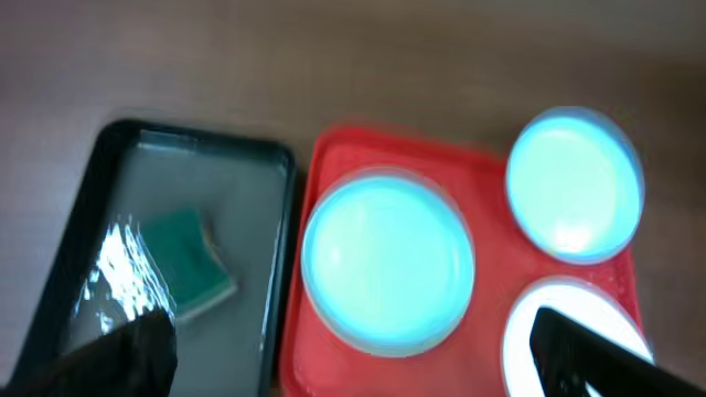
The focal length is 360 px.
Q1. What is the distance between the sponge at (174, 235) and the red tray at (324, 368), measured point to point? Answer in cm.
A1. 19.0 centimetres

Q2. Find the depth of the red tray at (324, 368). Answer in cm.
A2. 34.1 centimetres

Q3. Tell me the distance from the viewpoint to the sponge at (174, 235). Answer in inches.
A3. 13.1 inches

